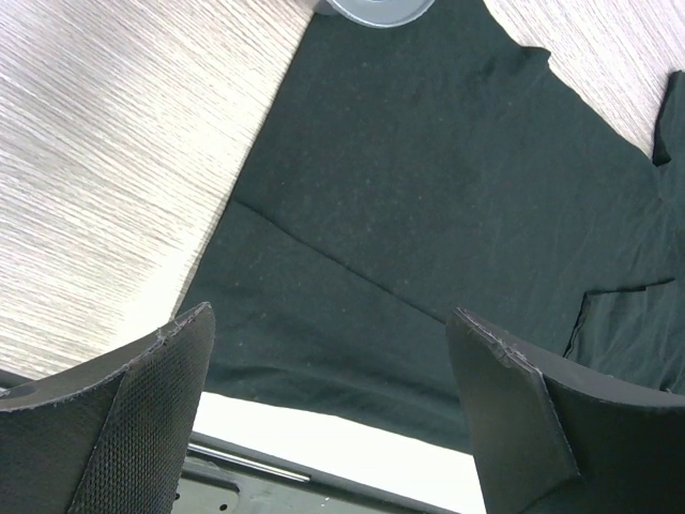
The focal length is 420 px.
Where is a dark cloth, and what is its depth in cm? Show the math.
Position in the image: (426, 176)
Edge pixels: (372, 424), (540, 49)
Size in the image = √((540 − 372)² + (424 − 49)²) = 411 px
True size ≈ 36.5 cm
Distance from the camera = focal length × true size ÷ size in the image = 420 × 36.5 ÷ 411 = 37.3 cm
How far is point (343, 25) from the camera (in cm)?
29.4
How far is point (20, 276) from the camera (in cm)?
24.8
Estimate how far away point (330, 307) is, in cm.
33.6
